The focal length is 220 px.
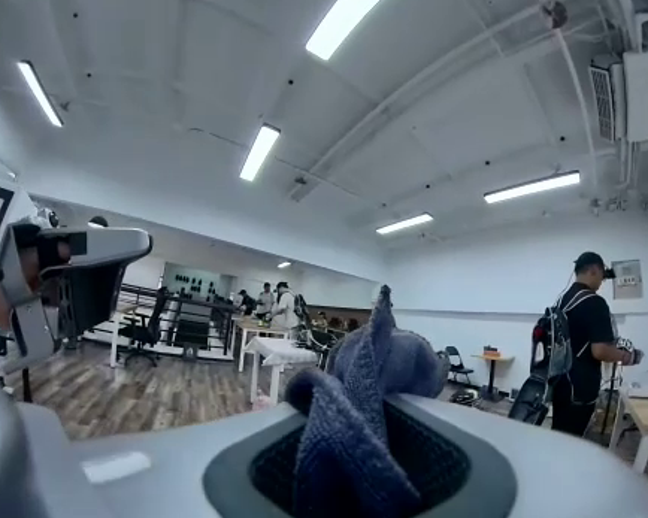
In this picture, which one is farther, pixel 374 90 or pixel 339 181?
pixel 339 181

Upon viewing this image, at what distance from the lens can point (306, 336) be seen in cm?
213.6

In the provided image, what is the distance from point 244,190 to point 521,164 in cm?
462.5

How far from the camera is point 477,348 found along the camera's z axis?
3.303m

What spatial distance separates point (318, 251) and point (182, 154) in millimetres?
3275

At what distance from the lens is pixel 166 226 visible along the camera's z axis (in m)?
3.546

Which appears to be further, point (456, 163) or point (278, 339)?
point (456, 163)

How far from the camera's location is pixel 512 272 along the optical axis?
2.991 m

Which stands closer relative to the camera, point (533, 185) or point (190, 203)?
point (533, 185)

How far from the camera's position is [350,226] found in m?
5.413

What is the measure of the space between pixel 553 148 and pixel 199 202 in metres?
5.402

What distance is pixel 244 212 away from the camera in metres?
4.250

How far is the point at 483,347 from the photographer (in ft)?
10.536

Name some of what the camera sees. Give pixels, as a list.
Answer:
- cloth (347, 469)

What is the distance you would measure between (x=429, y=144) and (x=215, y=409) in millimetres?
3982

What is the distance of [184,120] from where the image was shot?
3.029m

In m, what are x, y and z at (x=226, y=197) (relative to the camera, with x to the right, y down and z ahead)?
(-1.830, -1.148, 4.103)

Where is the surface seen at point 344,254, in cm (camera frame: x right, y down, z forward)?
(46.7, -10.9, 527.1)
